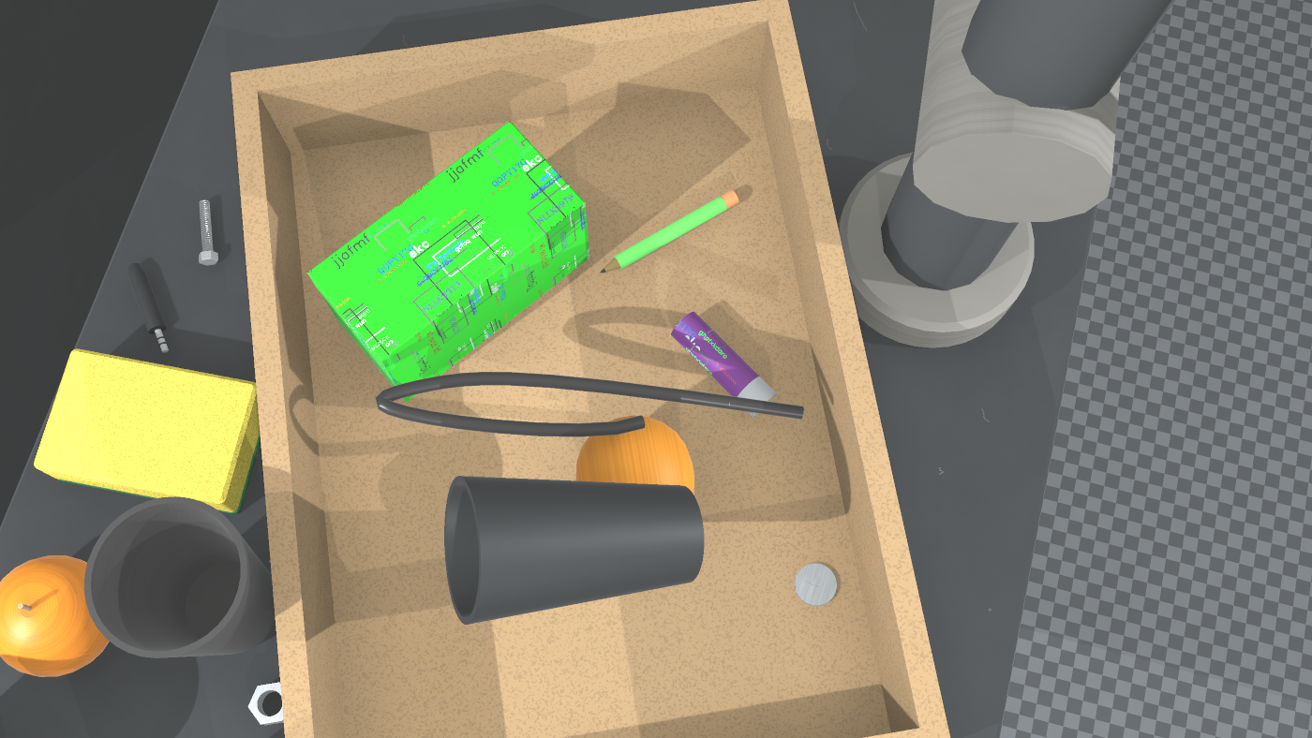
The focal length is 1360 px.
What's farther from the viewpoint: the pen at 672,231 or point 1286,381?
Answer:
point 1286,381
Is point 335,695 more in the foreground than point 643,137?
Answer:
yes
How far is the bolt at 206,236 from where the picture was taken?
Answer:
76.2 centimetres
